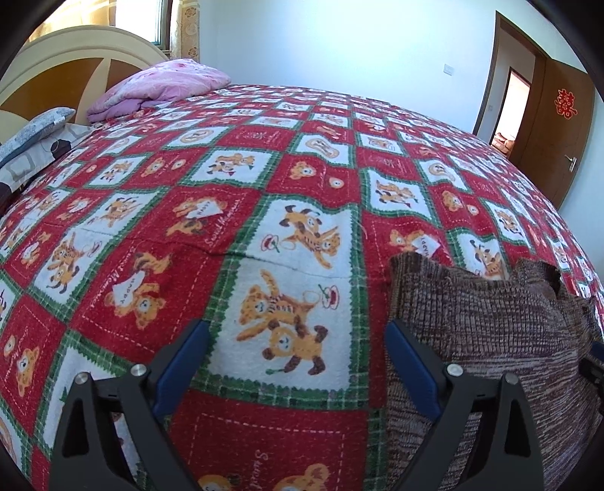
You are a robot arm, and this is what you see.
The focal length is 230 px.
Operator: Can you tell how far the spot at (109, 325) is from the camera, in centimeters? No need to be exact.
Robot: 9 cm, roughly.
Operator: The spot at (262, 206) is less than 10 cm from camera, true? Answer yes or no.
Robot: No.
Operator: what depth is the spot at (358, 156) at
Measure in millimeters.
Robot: 261 mm.
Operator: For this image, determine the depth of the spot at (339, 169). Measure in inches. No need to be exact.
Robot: Roughly 9 in from the viewpoint.
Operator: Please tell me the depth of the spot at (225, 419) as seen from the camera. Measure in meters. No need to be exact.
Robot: 0.07 m or so.
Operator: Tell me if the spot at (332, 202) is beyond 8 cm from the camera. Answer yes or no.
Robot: Yes.
